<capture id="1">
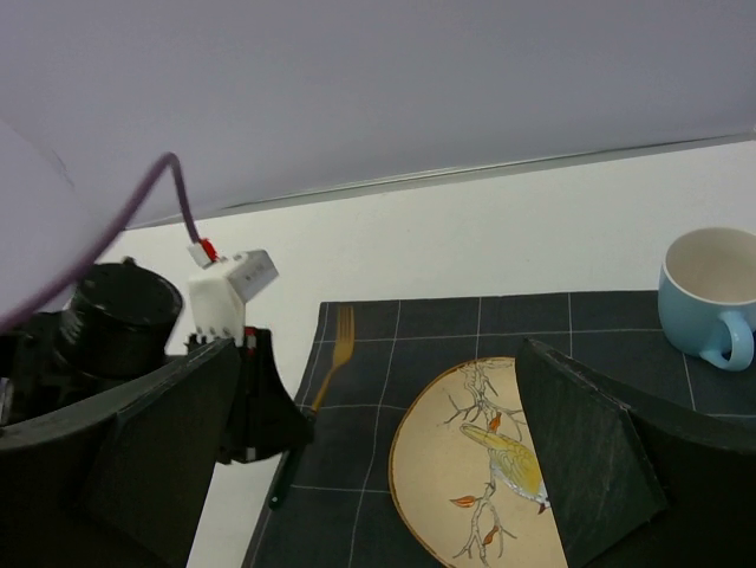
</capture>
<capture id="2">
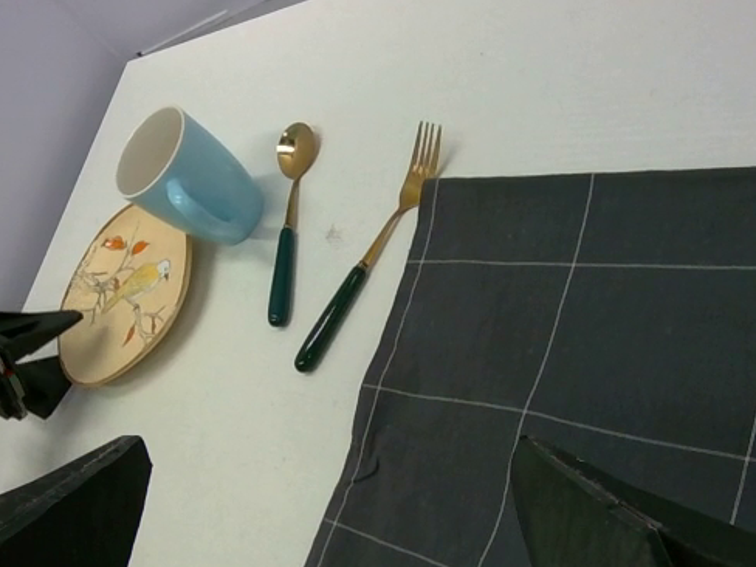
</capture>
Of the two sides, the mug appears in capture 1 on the right.
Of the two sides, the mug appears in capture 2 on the left.
